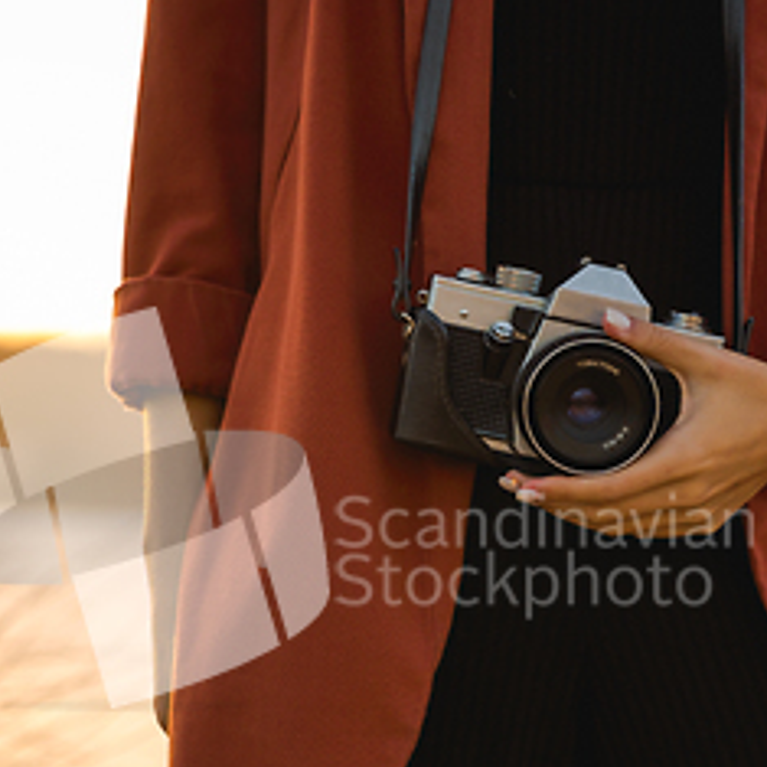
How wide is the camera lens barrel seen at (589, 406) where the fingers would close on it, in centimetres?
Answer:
About 6.0 cm.
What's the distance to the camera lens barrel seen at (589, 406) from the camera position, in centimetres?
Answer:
The camera lens barrel seen at (589, 406) sits about 54.9 cm away.
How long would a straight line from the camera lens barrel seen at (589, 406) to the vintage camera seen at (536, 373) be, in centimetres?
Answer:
My estimate is 2.7 cm.
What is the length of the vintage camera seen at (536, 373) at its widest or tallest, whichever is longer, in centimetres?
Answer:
Roughly 13.5 cm at its longest.
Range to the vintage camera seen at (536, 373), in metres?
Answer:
Approximately 0.545 m.
